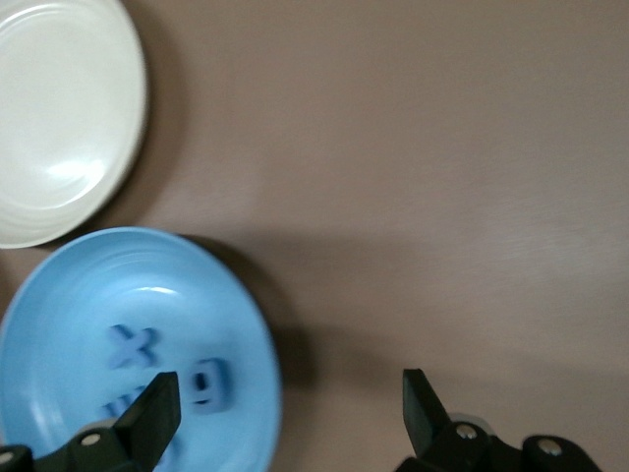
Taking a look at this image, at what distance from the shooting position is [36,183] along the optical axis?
0.912 ft

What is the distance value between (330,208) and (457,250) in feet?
0.260

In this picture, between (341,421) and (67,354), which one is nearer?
(341,421)

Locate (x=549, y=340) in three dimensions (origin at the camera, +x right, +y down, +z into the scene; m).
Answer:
(0.130, 0.058, 0.210)

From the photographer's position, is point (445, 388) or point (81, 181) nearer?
point (445, 388)

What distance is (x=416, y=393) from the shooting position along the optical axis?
128 mm

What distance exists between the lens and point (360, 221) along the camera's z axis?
0.233 metres

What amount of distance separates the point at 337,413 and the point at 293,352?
1.79 inches

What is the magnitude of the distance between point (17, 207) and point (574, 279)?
37.4 cm

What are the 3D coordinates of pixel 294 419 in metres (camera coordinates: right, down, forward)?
(-0.014, 0.114, 0.237)

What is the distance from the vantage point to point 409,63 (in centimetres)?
23.1

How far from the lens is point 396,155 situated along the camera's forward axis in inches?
9.06

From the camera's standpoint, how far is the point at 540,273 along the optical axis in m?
0.212

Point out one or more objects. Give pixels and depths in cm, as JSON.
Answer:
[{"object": "blue plate", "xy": [68, 295], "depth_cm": 25.8}, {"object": "blue letter", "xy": [207, 382], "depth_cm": 24.3}]

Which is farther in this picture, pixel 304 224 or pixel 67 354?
pixel 67 354

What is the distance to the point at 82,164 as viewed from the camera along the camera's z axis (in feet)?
0.889

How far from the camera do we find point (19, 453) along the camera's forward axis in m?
0.097

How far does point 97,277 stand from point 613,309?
12.42 inches
